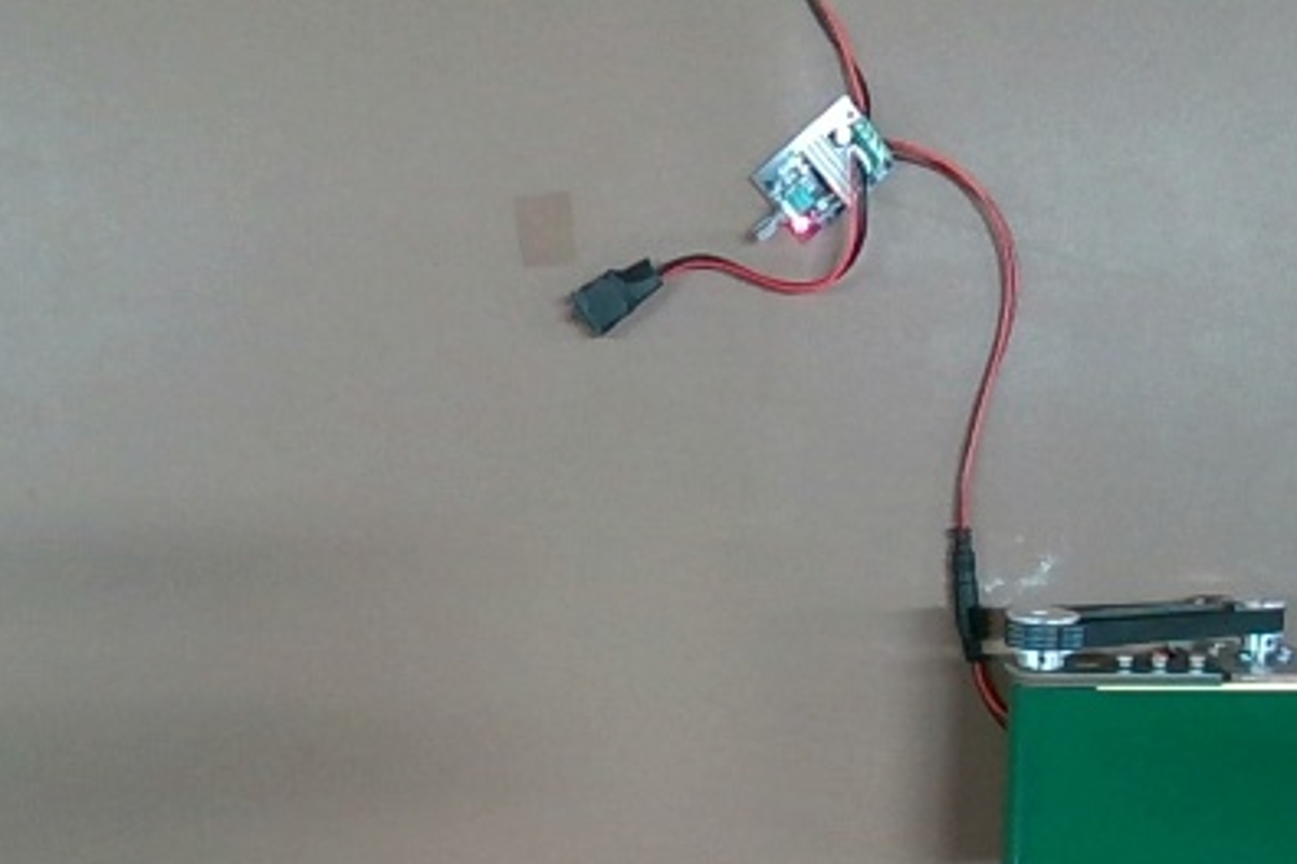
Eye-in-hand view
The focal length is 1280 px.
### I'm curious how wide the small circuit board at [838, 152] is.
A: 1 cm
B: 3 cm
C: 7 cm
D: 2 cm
B: 3 cm

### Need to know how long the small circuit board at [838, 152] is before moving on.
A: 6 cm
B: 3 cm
A: 6 cm

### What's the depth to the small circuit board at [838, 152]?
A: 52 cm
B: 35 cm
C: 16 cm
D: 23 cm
A: 52 cm

